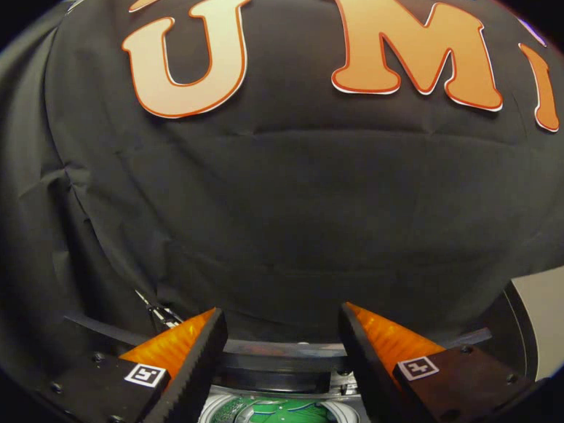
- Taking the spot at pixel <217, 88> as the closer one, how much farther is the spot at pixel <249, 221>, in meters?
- 0.170 m
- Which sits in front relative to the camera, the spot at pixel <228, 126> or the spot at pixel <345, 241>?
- the spot at pixel <228, 126>
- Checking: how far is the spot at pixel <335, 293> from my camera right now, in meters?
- 0.624 m
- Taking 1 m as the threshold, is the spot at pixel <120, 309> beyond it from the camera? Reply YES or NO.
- NO
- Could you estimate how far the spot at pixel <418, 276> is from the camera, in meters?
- 0.550 m
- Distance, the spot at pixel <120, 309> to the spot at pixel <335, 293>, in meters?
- 0.724 m
